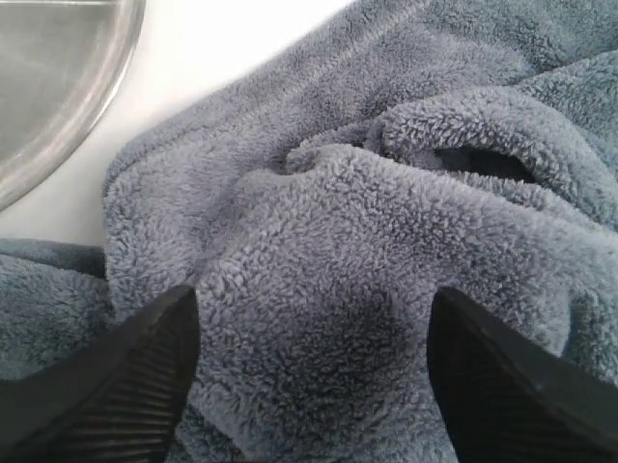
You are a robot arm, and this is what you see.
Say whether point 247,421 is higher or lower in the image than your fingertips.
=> Point 247,421 is lower in the image.
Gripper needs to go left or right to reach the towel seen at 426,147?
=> Hmm, right.
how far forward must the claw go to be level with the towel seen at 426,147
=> Around 7.2 centimeters forward.
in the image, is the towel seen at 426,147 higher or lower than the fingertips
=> In the image, the towel seen at 426,147 appears higher than the fingertips.
